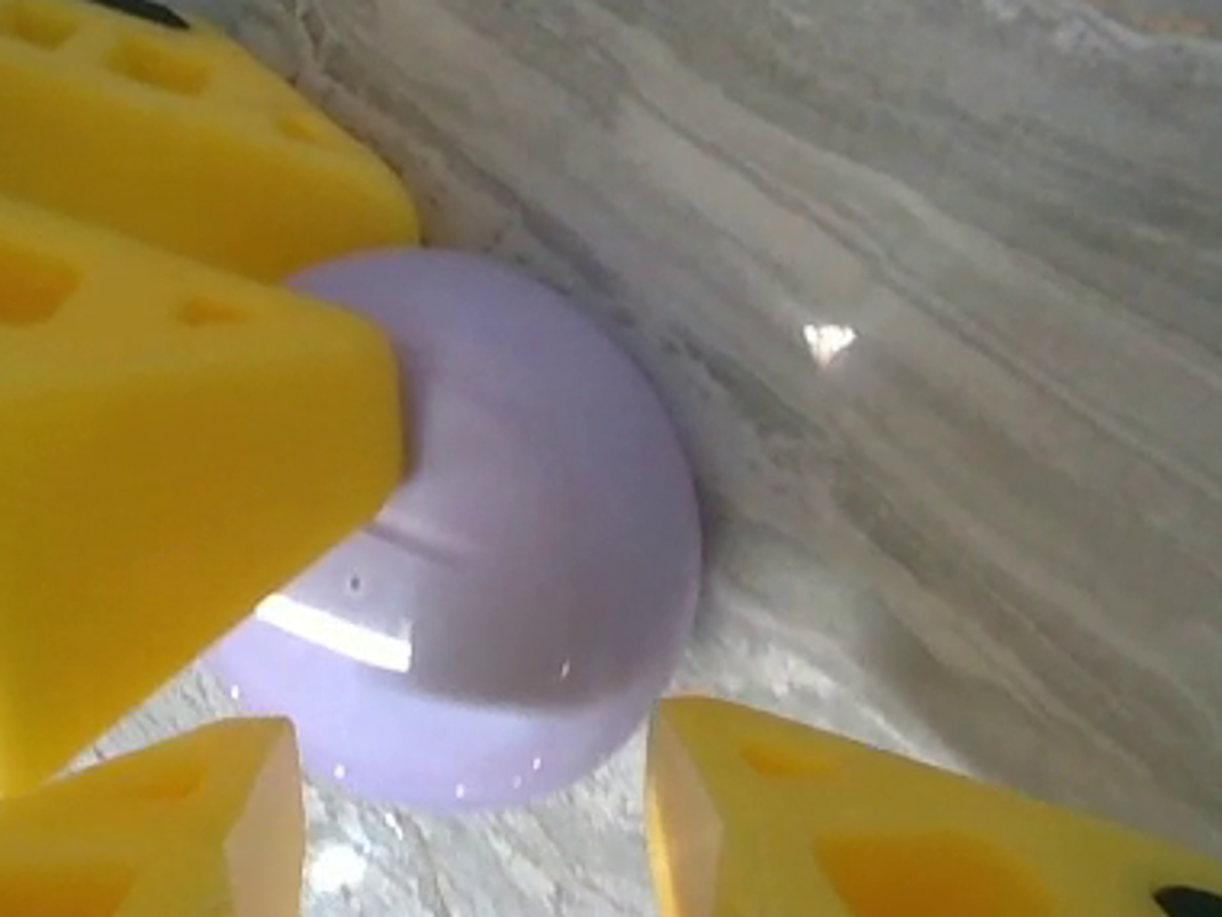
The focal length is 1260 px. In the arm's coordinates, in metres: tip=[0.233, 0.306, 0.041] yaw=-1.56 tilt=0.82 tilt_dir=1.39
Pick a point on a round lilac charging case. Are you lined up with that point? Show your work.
Round lilac charging case: at (503, 545)
Going straight down, the gripper lands at: (530, 725)
Gap right in the image: about -0.005 m
Gap up in the image: about 0.014 m
Image right, in the arm's axes = (cos(yaw), sin(yaw)) = (cos(-1.56), sin(-1.56)) = (0.011, -1.000)
Image up, in the arm's axes = (-sin(yaw), cos(yaw)) = (1.000, 0.011)
Move = gap right * image right + gap up * image up = -0.005 * (0.011, -1.000) + 0.014 * (1.000, 0.011) = (0.014, 0.005) m
Target = tip + move = (0.233, 0.306) + (0.014, 0.005) = (0.247, 0.311) m
Length of the move = sqrt(0.014^2 + 0.005^2) = 0.015 m
Lined up (within 0.02 m)? 0.015 < 0.02, so yes
